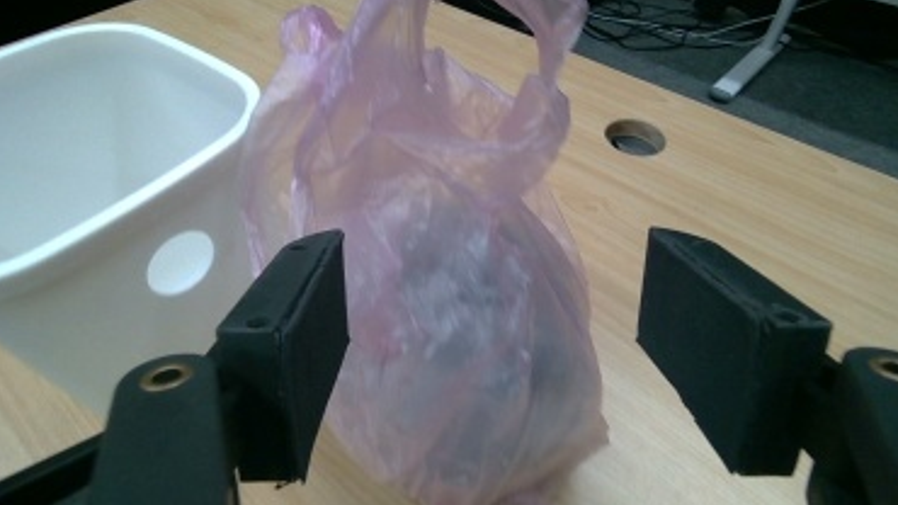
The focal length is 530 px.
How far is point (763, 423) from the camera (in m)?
0.073
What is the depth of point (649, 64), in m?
1.702
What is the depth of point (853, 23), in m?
1.715
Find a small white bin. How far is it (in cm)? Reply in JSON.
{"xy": [95, 268], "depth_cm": 15.9}
